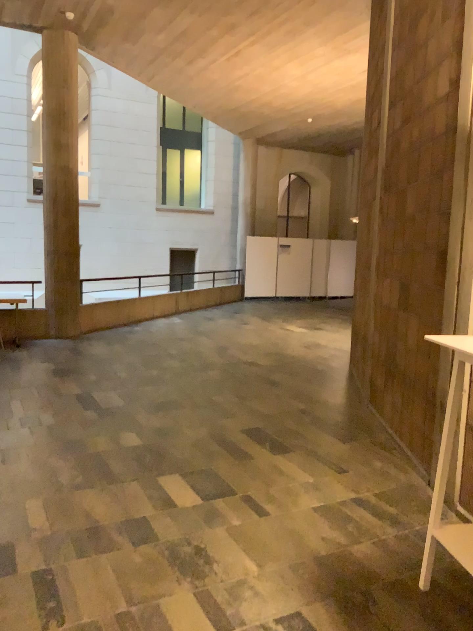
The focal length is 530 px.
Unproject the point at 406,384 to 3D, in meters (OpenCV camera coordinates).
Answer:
(1.28, 0.54, 4.00)

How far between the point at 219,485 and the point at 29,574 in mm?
1309

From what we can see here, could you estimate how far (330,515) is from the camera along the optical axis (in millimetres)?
3105

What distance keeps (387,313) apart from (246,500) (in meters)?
2.21

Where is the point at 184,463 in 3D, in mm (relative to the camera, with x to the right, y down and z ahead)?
(-377, 1069, 3768)

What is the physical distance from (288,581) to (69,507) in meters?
1.38

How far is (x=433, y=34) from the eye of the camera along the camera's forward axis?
145 inches

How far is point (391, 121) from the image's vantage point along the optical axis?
458cm

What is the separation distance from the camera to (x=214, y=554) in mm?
2658

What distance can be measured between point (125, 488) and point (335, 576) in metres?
1.45

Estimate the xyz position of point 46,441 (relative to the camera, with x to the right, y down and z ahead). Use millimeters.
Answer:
(-1479, 989, 4090)

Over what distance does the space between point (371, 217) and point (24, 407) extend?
370 centimetres

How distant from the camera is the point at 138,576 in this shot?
8.06 ft

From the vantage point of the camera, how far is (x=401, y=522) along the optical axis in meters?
3.05

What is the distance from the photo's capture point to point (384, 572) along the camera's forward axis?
2562mm

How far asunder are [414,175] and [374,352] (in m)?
1.72

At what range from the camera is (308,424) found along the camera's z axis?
4.66 meters

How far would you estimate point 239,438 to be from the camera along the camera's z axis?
427 centimetres
